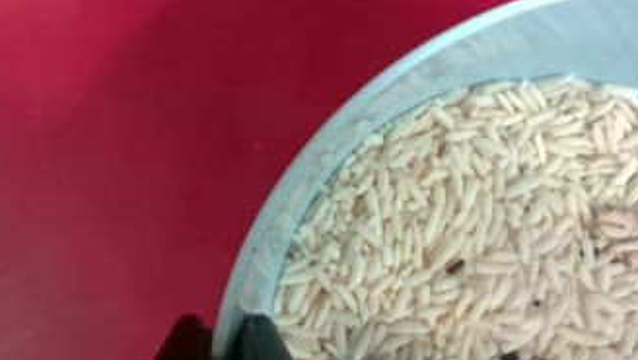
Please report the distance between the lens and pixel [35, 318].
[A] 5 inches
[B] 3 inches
[A]
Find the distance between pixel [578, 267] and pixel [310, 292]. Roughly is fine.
2 inches
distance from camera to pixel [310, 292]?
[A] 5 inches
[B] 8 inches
[A]
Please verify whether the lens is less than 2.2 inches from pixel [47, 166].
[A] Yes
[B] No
[B]
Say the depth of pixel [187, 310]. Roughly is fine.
5 inches
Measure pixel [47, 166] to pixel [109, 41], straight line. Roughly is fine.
1 inch
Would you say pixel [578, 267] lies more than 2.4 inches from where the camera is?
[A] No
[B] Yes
[B]
